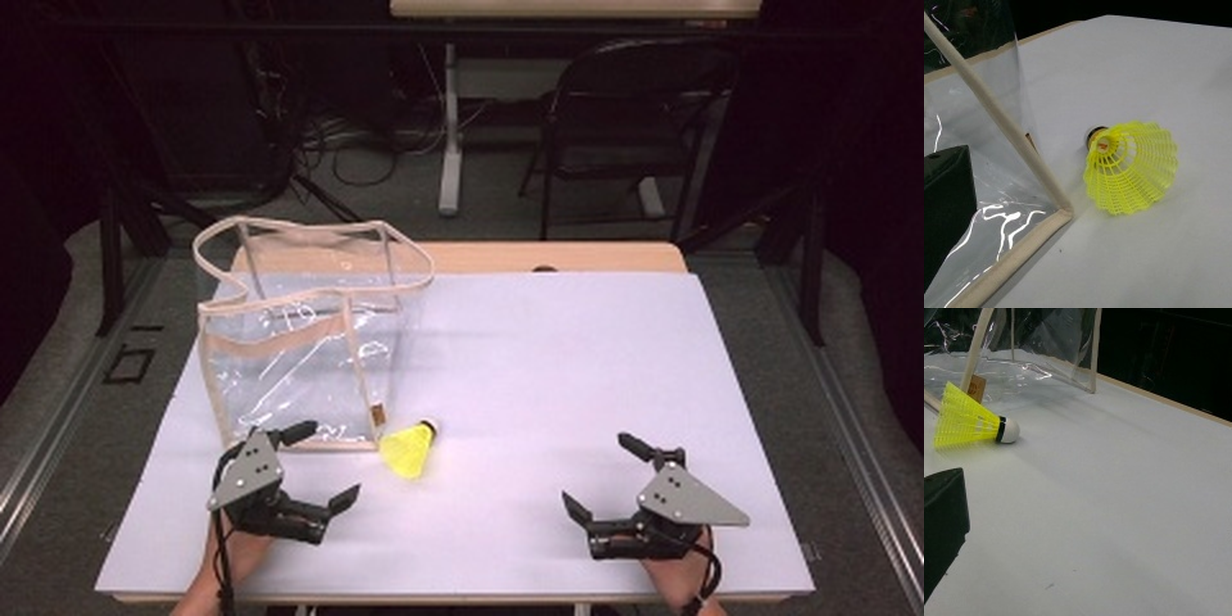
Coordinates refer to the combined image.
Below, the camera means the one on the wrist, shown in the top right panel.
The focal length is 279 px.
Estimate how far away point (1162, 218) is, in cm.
18.1
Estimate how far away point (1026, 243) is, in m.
0.16
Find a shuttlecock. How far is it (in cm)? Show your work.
Pixel: (1131, 168)
Endpoints: (1127, 123), (1134, 212)
Size in the image = √((1134 − 1127)² + (212 − 123)²) = 89 px
True size ≈ 6.1 cm
Distance from the camera = focal length × true size / size in the image = 279 × 6.1 / 89 = 19.1 cm
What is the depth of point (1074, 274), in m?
0.15
